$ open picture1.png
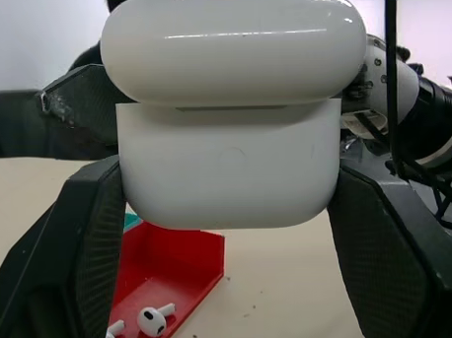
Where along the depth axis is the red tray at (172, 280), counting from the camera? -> Approximately 12.9 in
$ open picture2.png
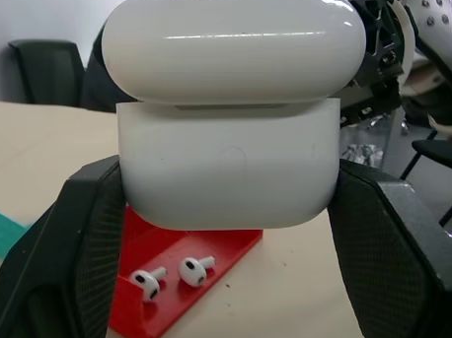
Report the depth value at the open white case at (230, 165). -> Approximately 3.3 in
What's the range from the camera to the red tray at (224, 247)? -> Approximately 12.5 in
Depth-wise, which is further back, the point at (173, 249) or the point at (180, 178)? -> The point at (173, 249)
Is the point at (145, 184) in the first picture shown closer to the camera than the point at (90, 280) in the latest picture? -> No
